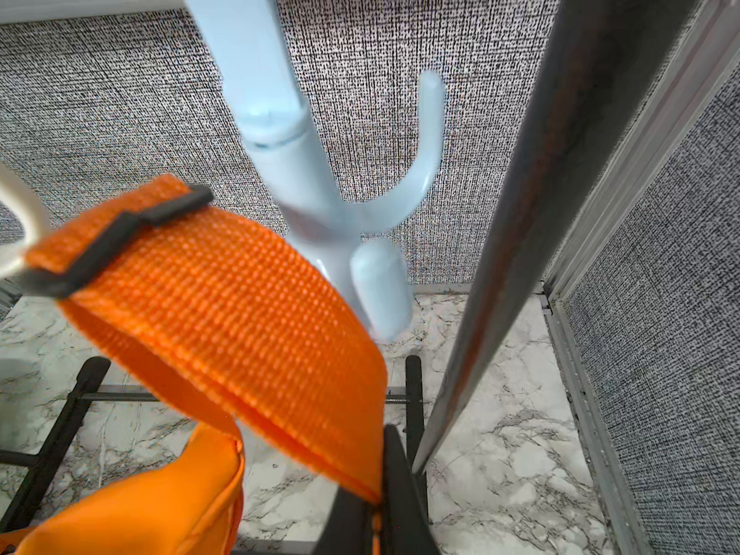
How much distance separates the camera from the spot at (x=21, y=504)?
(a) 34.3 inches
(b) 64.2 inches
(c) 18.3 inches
c
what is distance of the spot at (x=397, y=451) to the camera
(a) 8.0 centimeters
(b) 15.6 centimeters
a
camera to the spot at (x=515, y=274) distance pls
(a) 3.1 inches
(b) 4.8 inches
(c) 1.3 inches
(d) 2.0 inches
a
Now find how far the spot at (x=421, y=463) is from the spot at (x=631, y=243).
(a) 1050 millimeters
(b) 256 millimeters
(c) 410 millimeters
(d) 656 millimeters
c
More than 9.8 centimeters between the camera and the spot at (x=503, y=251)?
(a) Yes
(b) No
b
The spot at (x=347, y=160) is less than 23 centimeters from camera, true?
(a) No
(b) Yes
a
